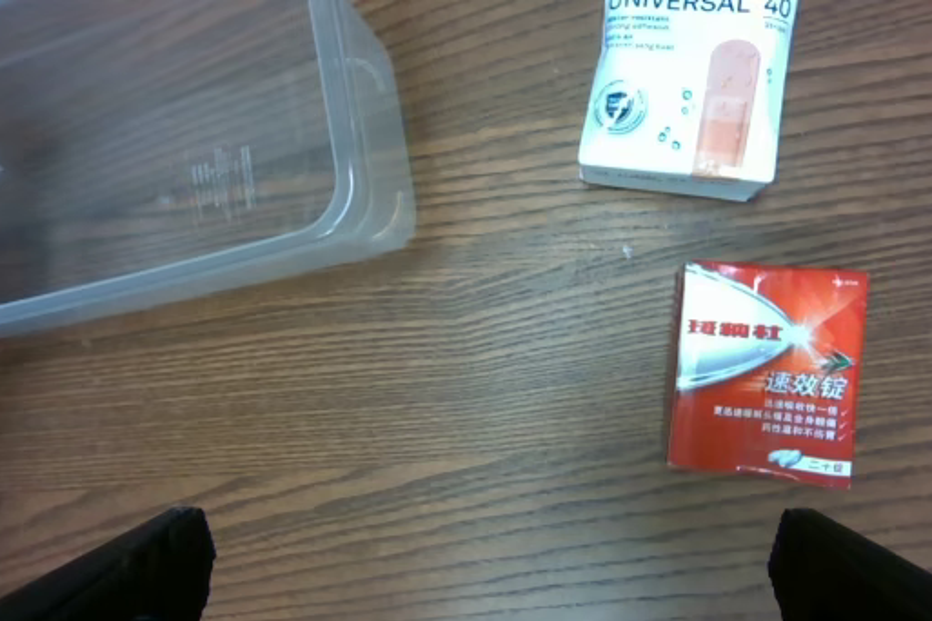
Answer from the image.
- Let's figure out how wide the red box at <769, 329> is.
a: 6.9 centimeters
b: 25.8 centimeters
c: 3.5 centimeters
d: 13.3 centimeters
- a
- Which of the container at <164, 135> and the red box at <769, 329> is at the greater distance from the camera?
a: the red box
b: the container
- b
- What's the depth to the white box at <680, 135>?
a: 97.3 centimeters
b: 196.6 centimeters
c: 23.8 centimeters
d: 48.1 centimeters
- c
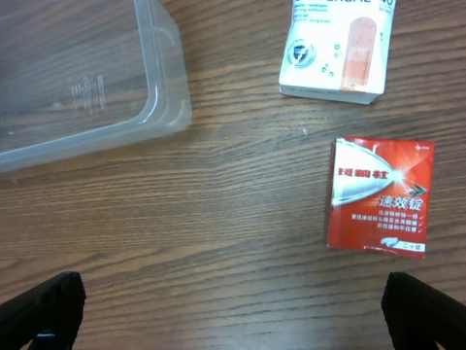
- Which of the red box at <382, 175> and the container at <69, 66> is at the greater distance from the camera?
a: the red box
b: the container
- b
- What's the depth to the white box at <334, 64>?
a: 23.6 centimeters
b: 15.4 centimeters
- a
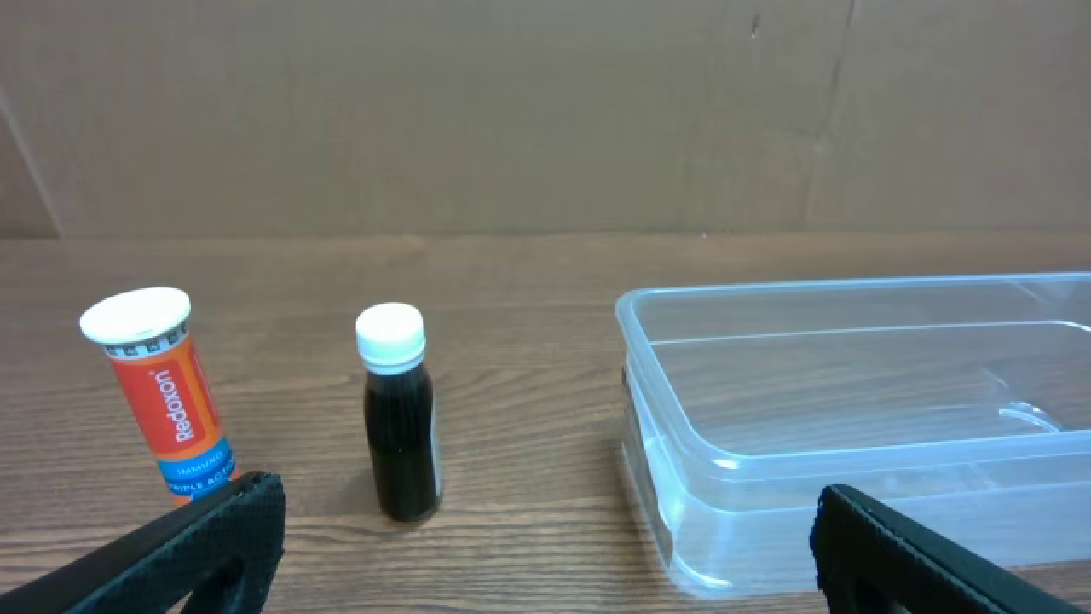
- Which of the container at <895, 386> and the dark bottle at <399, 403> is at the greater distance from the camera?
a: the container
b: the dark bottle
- a
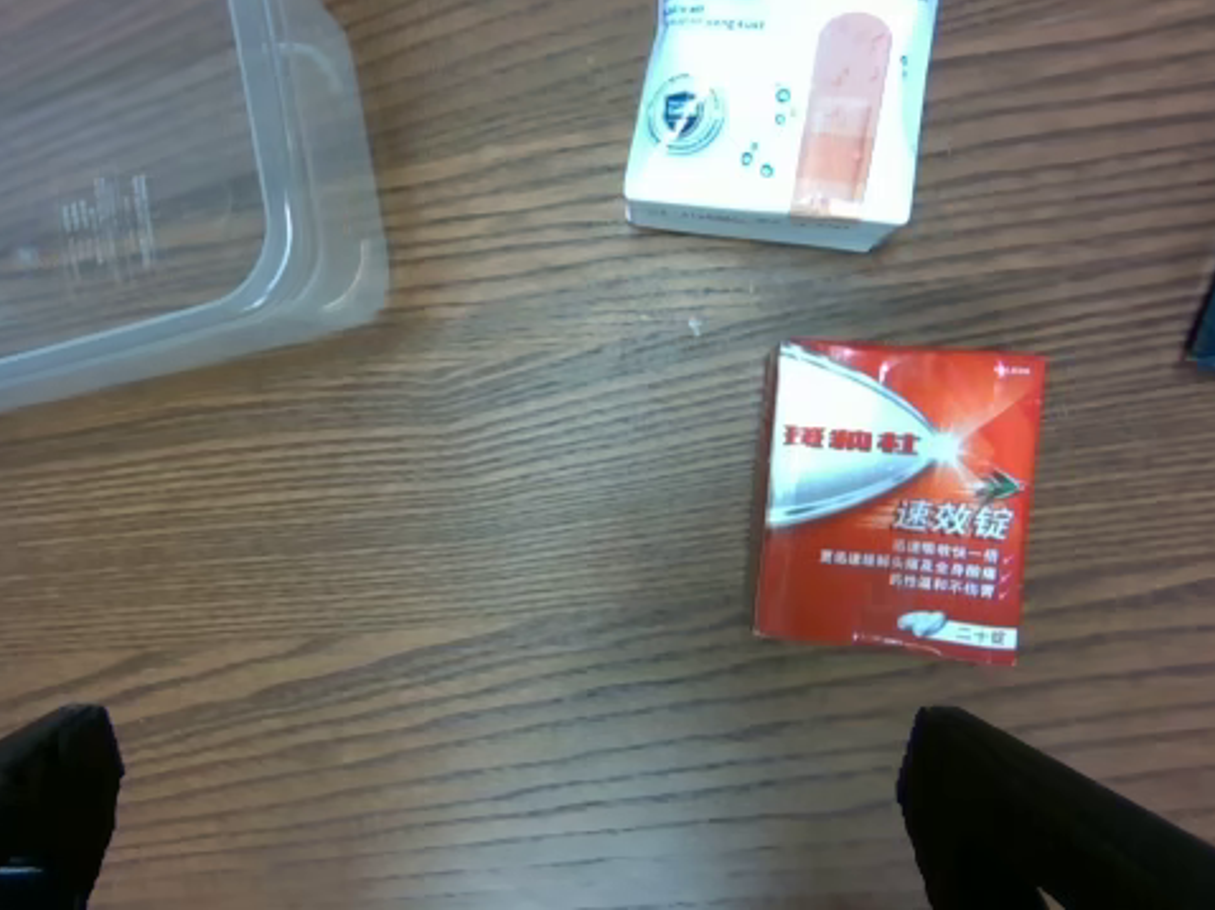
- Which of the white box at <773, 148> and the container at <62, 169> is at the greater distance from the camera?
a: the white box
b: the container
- b
